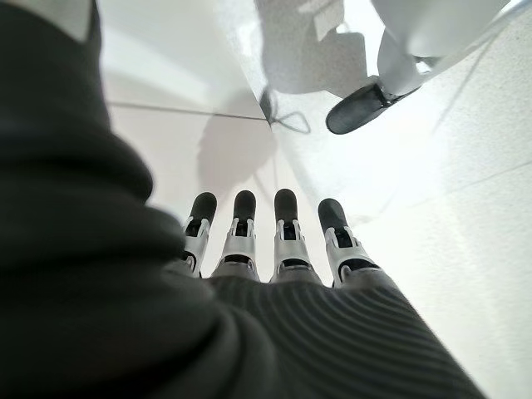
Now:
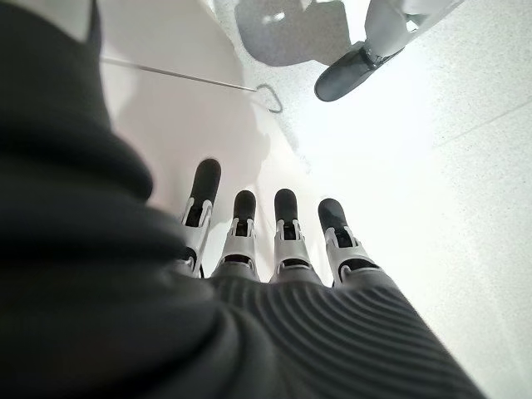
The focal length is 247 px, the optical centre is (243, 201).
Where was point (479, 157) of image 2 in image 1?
[499, 206]
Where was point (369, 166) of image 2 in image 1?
[378, 204]
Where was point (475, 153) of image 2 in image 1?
[494, 201]
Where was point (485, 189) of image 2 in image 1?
[504, 241]
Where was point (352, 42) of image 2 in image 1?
[369, 76]
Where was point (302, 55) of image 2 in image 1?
[316, 86]
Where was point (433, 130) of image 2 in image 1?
[449, 172]
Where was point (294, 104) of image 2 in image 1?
[304, 133]
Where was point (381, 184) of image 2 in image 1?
[391, 225]
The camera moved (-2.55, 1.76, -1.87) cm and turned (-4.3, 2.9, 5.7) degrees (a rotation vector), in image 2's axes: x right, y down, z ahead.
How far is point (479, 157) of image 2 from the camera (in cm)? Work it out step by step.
Same point in image 1: (499, 206)
Lens distortion: small
Corrected for the turn = (499, 206) rotated by (4.3, -2.9, -5.7) degrees = (474, 164)
Shift in y = 164 - 157 = 7 px, too small to triangulate
Estimated depth: about 48.8 cm
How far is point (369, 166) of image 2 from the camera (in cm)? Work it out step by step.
Same point in image 1: (378, 204)
Lens distortion: small
Corrected for the turn = (378, 204) rotated by (4.3, -2.9, -5.7) degrees = (361, 173)
Shift in x = 361 - 369 = -8 px, too small to triangulate
Estimated depth: about 54.2 cm
